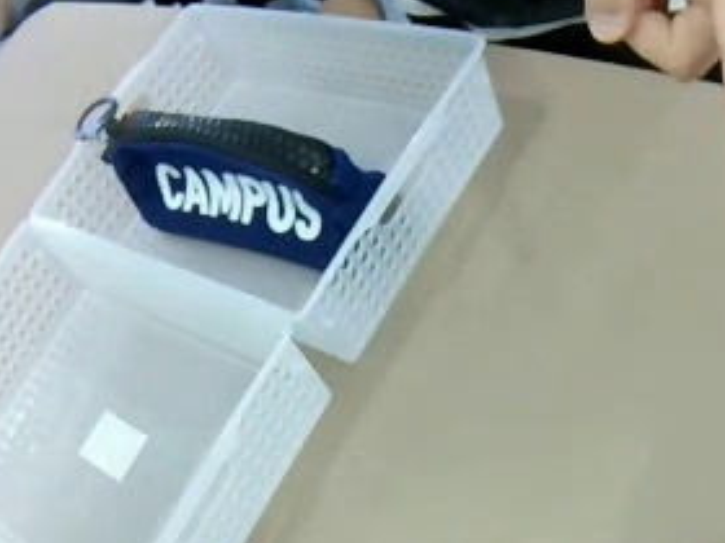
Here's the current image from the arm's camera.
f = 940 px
Determine the additional camera distance of point (159, 84) over the tabletop at (604, 368). (Unit: centimetres) Number only.
Answer:
23.7
Straight-line distance, point (151, 27) to the tabletop at (604, 368) in centimetres? Number only.
Answer:
60.8
What distance separates point (485, 528) from the camera in centimetres? Number only.
Answer:
46.5
What's the camera depth reading for point (387, 466) in centimetres? Number only.
Answer:
51.0
Tell me how far into the scene point (151, 27) sits, measured from the camera. (Unit: centimetres) Number only.
Answer:
89.6
Next, the distance between point (485, 528) and point (177, 293). (Unit: centimetres) Number only.
Answer:
24.7
